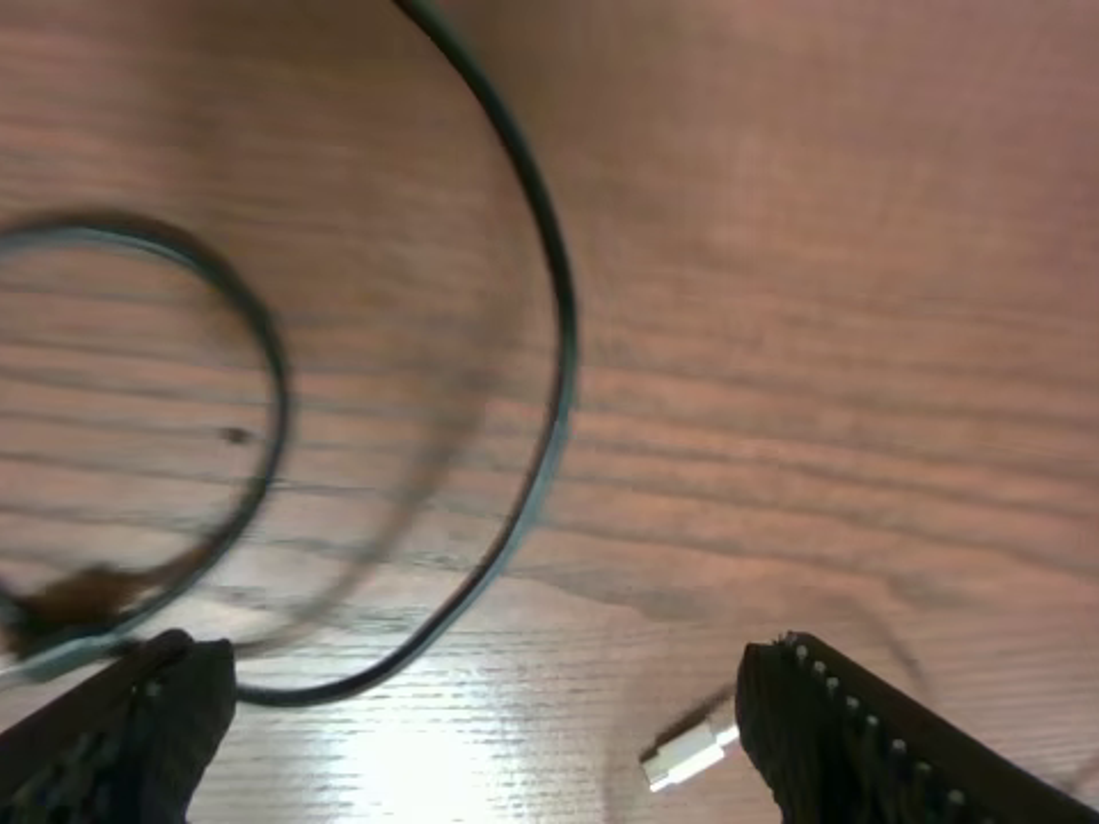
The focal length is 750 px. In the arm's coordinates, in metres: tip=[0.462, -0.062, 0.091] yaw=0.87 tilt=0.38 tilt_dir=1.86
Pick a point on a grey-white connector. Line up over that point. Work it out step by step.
Grey-white connector: at (692, 751)
Where the gripper would land: (403, 489)
Gap right in the picture: about 0.086 m
Gap up in the picture: about -0.085 m
Picture right, in the arm's axes = (cos(yaw), sin(yaw)) = (cos(0.87), sin(0.87)) = (0.645, 0.764)
Picture up, in the arm's axes = (-sin(yaw), cos(yaw)) = (-0.764, 0.645)
Move = gap right * picture right + gap up * picture up = 0.086 * (0.645, 0.764) + (-0.085) * (-0.764, 0.645) = (0.120, 0.011) m
New position = tip + move = (0.462, -0.062) + (0.120, 0.011) = (0.582, -0.051) m
Length of the move = sqrt(0.120^2 + 0.011^2) = 0.121 m
Lined up already (within 0.02 m)? 0.121 >= 0.02, so no
